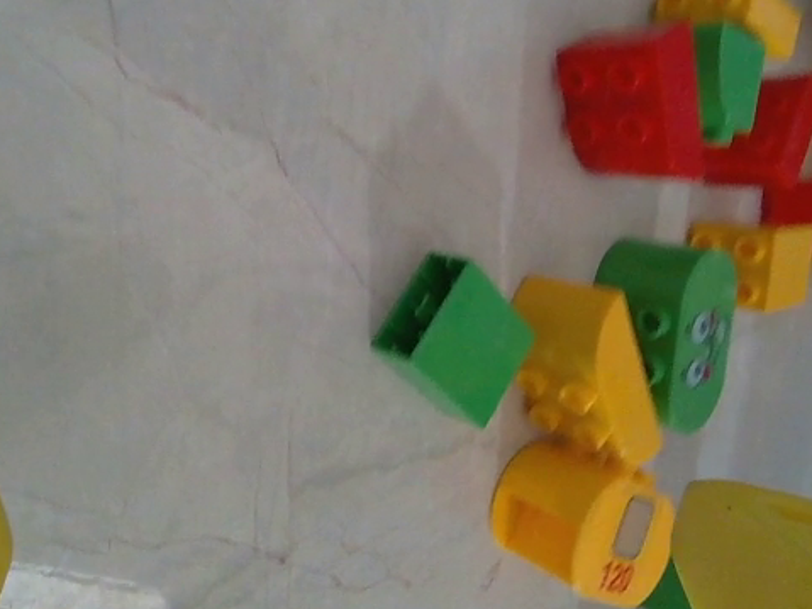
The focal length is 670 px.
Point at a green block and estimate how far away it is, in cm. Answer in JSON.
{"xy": [458, 341], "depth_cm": 17.0}
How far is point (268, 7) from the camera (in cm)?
14.1
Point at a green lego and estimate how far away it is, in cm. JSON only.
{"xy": [729, 56], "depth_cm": 20.0}
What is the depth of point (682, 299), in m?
0.21
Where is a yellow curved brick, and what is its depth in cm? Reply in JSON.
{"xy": [583, 382], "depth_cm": 18.8}
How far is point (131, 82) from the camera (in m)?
0.13
